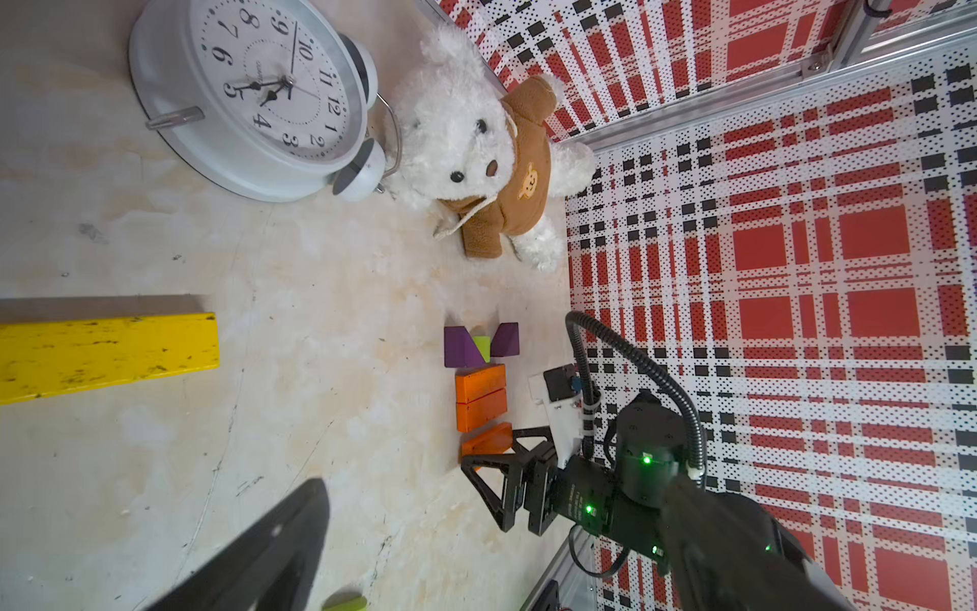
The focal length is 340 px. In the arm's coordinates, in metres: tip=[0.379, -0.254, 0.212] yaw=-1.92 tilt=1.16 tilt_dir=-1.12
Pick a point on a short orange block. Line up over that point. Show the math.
Short orange block: at (476, 412)
Spot straight below the gripper: (205, 446)
Offset right in the picture ≈ 0.249 m
Offset up in the picture ≈ 0.009 m
Picture right, in the arm's axes = (cos(yaw), sin(yaw)) = (cos(-1.92), sin(-1.92)) = (-0.342, -0.940)
Picture up, in the arm's axes = (-sin(yaw), cos(yaw)) = (0.940, -0.342)
Move = offset right × picture right + offset up × picture up = 0.249 × (-0.342, -0.940) + 0.009 × (0.940, -0.342) = (-0.077, -0.237) m
New position = tip + move = (0.379, -0.254) + (-0.077, -0.237) = (0.302, -0.491) m
Length of the move = √((-0.077)² + (-0.237)²) = 0.249 m
Already lined up (within 0.02 m)? 0.249 ≥ 0.02, so no
